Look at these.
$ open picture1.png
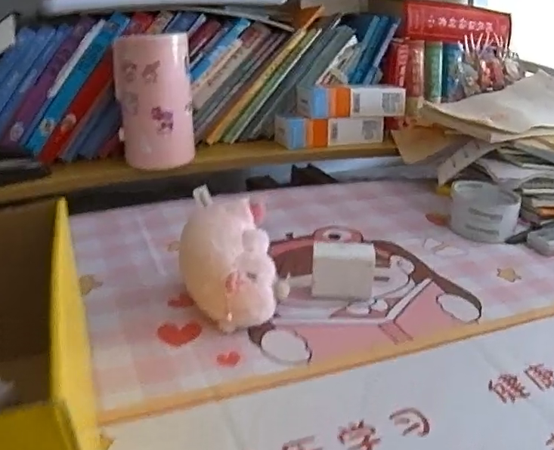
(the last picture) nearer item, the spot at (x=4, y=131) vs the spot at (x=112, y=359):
spot at (x=112, y=359)
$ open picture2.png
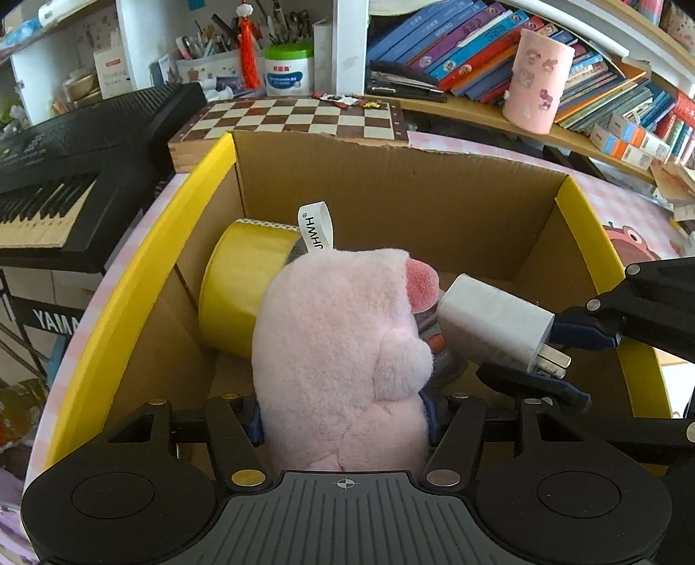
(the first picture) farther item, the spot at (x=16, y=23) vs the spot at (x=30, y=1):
spot at (x=30, y=1)
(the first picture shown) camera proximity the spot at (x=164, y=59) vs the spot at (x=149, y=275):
spot at (x=149, y=275)
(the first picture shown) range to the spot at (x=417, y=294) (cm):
46.8
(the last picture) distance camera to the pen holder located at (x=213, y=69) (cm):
49.7
